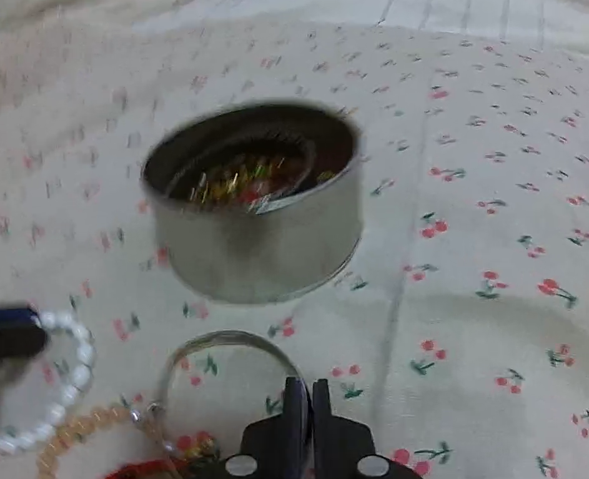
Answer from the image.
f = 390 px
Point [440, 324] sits 5 inches from the camera.
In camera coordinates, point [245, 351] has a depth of 5 inches.
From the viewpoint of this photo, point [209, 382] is 5 inches away.
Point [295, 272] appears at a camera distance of 6 inches.
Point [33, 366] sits 5 inches from the camera.
